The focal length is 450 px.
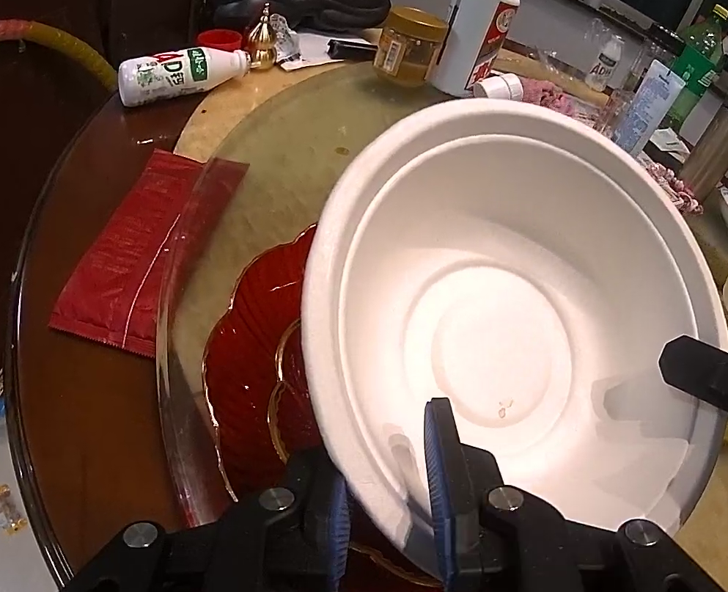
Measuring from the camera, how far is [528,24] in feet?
4.462

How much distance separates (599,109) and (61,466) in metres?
0.847

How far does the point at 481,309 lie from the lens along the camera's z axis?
0.521 ft

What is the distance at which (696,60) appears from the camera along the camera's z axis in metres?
0.564

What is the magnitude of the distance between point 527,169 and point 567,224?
0.029 m

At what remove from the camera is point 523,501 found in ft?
0.245

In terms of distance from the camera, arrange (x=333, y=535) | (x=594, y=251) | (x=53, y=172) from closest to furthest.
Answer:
(x=333, y=535), (x=594, y=251), (x=53, y=172)

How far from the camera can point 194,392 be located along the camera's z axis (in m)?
0.230

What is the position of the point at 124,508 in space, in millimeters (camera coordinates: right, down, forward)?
(-122, 106, 187)

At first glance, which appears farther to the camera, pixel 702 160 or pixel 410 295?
pixel 702 160

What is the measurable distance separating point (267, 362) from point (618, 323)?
14.3 centimetres

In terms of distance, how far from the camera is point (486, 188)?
149mm

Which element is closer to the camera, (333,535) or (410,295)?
(333,535)

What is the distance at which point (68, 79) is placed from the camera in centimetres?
83.9

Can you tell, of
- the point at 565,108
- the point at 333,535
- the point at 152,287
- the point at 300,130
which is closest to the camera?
the point at 333,535

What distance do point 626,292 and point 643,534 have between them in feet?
0.383

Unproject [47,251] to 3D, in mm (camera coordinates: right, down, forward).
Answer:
(-229, -31, 266)

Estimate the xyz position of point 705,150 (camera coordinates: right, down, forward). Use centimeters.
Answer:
(50.2, -21.7, 50.3)

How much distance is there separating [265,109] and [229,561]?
1.426 feet

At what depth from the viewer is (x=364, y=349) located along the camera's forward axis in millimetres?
129

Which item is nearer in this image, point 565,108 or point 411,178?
point 411,178

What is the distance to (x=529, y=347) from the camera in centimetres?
16.0

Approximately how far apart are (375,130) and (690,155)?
491 millimetres
